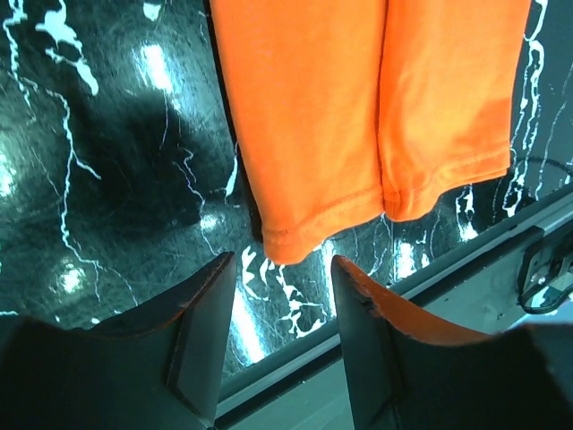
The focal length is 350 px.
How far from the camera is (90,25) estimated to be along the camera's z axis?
4.63 inches

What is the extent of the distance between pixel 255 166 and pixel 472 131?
0.150 meters

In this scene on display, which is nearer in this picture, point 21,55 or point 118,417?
point 118,417

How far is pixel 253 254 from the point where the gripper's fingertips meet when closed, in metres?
0.043

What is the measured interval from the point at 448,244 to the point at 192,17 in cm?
23.9

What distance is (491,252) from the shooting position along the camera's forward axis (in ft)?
1.091

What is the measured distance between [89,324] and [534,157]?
0.339 metres

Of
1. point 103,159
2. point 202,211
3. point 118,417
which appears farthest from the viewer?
point 202,211

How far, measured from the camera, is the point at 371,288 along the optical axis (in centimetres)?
10.3

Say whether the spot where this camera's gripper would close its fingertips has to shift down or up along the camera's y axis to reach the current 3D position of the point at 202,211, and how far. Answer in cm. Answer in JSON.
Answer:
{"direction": "up", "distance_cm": 2.2}

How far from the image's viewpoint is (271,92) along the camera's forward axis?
0.485ft

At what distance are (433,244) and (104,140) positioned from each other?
9.11 inches

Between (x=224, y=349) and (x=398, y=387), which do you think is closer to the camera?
(x=398, y=387)

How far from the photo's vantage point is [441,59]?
18.3 cm

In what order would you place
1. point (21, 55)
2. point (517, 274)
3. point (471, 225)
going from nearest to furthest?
point (21, 55) → point (471, 225) → point (517, 274)

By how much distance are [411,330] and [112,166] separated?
4.87 inches

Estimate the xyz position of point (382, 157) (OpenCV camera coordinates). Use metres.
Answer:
(0.051, -0.033, 0.188)

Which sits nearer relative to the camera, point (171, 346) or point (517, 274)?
point (171, 346)

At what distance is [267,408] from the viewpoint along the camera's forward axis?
24.6 cm

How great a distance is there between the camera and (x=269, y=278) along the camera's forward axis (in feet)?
0.655

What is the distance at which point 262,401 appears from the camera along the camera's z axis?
0.804ft

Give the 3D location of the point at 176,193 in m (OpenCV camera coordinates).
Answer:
(-0.049, -0.011, 0.155)

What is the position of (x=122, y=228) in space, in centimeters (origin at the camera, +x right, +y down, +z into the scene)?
(-7.1, 0.5, 14.9)

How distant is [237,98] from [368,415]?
0.122 m

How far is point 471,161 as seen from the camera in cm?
22.4

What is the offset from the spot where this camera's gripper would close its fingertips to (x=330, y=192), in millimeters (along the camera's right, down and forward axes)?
(24, -33, 34)

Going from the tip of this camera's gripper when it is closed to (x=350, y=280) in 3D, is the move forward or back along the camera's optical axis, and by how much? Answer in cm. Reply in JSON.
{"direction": "back", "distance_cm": 3.9}
